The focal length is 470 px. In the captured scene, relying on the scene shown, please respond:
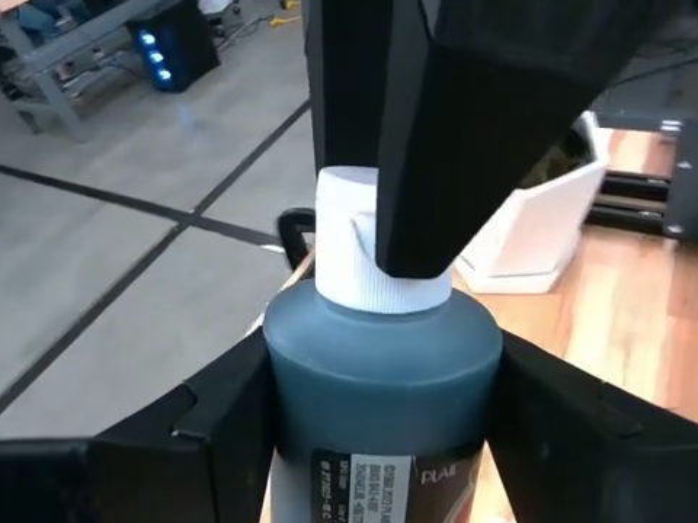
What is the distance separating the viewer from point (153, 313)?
1851 mm

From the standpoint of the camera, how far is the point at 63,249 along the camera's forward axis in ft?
7.596

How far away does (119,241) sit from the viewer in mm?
2253

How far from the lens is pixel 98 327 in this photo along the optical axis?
1856mm

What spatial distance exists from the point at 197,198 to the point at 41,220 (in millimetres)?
956

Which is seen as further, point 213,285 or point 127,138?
point 127,138

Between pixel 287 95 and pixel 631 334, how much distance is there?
2931mm

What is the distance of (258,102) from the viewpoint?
305.1 cm

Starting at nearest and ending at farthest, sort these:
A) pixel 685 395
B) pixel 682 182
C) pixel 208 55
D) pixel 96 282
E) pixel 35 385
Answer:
pixel 685 395 → pixel 682 182 → pixel 35 385 → pixel 96 282 → pixel 208 55

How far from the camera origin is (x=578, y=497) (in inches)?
2.66

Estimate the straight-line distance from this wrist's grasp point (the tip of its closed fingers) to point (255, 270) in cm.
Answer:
183.6

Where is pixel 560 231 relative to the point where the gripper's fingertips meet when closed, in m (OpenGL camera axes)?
(0.174, 0.046, -0.299)

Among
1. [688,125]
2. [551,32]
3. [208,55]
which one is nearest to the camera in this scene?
[551,32]

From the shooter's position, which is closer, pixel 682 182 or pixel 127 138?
pixel 682 182

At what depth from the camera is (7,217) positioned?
2666 mm

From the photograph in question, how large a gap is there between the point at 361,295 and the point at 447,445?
0.030m

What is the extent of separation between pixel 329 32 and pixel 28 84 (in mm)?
4097

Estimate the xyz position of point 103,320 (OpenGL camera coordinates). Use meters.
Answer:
(-0.996, -0.239, -1.879)

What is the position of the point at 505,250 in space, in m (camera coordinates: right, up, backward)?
(0.139, 0.010, -0.423)

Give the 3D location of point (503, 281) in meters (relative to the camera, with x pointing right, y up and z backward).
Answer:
(0.148, -0.019, -0.456)

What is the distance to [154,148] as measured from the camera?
288.2 cm

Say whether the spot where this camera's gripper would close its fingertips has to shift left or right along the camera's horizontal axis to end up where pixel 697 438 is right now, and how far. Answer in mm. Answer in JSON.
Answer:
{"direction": "right", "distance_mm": 36}

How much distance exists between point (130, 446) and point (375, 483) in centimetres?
5.3

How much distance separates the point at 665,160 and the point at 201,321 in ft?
5.140

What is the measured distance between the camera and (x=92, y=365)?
1720 millimetres

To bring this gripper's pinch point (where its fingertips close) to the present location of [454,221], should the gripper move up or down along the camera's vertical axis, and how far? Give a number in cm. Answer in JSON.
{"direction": "up", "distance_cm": 2.6}

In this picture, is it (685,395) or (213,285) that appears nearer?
(685,395)
